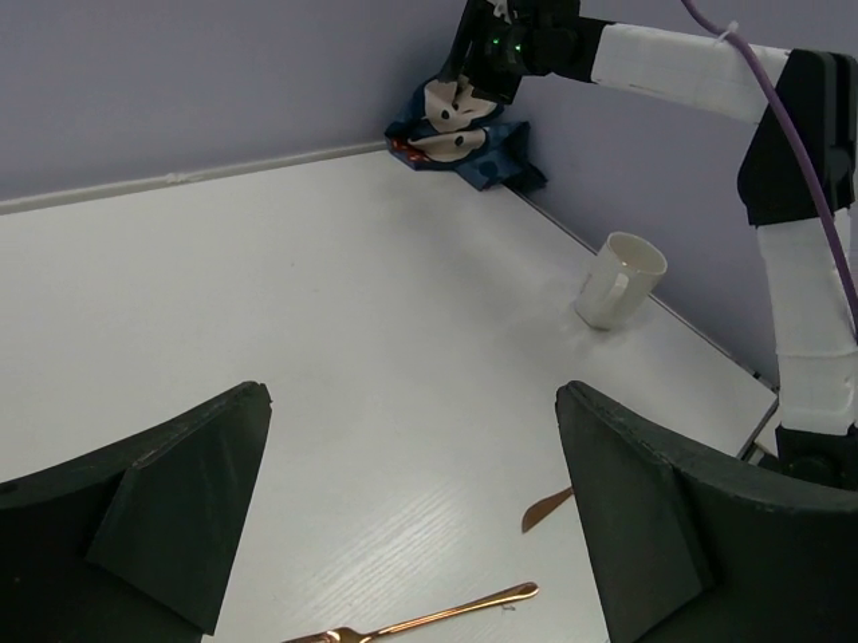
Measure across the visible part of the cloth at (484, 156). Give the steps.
True size ≈ 26.2 cm
Edge pixels: (408, 101), (531, 190)
Apparent size = √((531 - 408)² + (190 - 101)²) = 152 px
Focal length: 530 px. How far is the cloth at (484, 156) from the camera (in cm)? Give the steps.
Distance from the camera = focal length · true size / apparent size = 530 · 26.2 / 152 = 91.4 cm
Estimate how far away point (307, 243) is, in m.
0.66
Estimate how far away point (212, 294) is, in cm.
55.3
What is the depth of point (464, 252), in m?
0.74
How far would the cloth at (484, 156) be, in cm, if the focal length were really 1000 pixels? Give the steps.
Distance from the camera = focal length · true size / apparent size = 1000 · 26.2 / 152 = 172.4 cm
